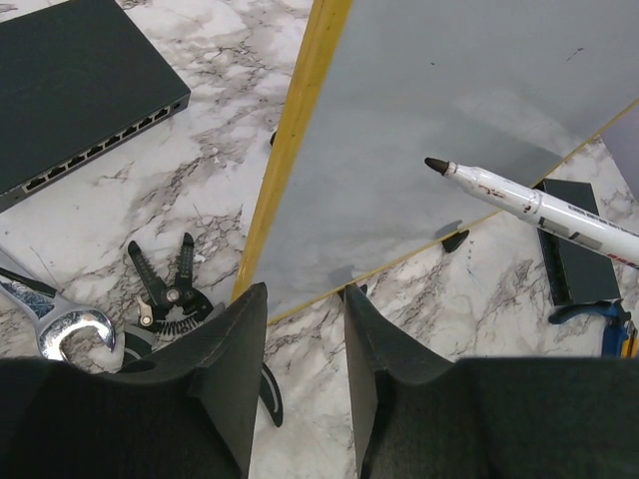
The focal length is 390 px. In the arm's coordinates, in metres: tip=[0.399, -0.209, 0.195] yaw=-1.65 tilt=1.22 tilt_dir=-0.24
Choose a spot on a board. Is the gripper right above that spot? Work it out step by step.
Board: at (449, 80)
Going straight down, the gripper lands at: (217, 332)
Error right in the picture ≈ 0.027 m
Error up in the picture ≈ 0.064 m
Picture right, in the arm's axes = (cos(yaw), sin(yaw)) = (cos(-1.65), sin(-1.65)) = (-0.079, -0.997)
Picture up, in the arm's axes = (-sin(yaw), cos(yaw)) = (0.997, -0.079)
Move = error right × picture right + error up × picture up = 0.027 × (-0.079, -0.997) + 0.064 × (0.997, -0.079) = (0.062, -0.032) m
Target = tip + move = (0.399, -0.209) + (0.062, -0.032) = (0.461, -0.241) m
Distance to move = √(0.062² + (-0.032)²) = 0.070 m
Lined up (within 0.02 m)? 0.070 ≥ 0.02, so no
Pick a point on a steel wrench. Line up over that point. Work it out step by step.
Steel wrench: at (60, 329)
Going straight down, the gripper lands at: (217, 332)
Error right in the picture ≈ -0.104 m
Error up in the picture ≈ -0.003 m
Picture right, in the arm's axes = (cos(yaw), sin(yaw)) = (cos(-1.65), sin(-1.65)) = (-0.079, -0.997)
Picture up, in the arm's axes = (-sin(yaw), cos(yaw)) = (0.997, -0.079)
Move = error right × picture right + error up × picture up = -0.104 × (-0.079, -0.997) + (-0.003) × (0.997, -0.079) = (0.005, 0.104) m
Target = tip + move = (0.399, -0.209) + (0.005, 0.104) = (0.404, -0.105) m
Distance to move = √(0.005² + 0.104²) = 0.104 m
Lined up to begin with (within 0.02 m)? 0.104 ≥ 0.02, so no
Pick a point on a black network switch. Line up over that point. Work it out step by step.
Black network switch: at (80, 90)
Going straight down, the gripper lands at: (217, 332)
Error right in the picture ≈ -0.118 m
Error up in the picture ≈ 0.161 m
Picture right, in the arm's axes = (cos(yaw), sin(yaw)) = (cos(-1.65), sin(-1.65)) = (-0.079, -0.997)
Picture up, in the arm's axes = (-sin(yaw), cos(yaw)) = (0.997, -0.079)
Move = error right × picture right + error up × picture up = -0.118 × (-0.079, -0.997) + 0.161 × (0.997, -0.079) = (0.170, 0.105) m
Target = tip + move = (0.399, -0.209) + (0.170, 0.105) = (0.569, -0.104) m
Distance to move = √(0.170² + 0.105²) = 0.200 m
Lined up to begin with (within 0.02 m)? 0.200 ≥ 0.02, so no
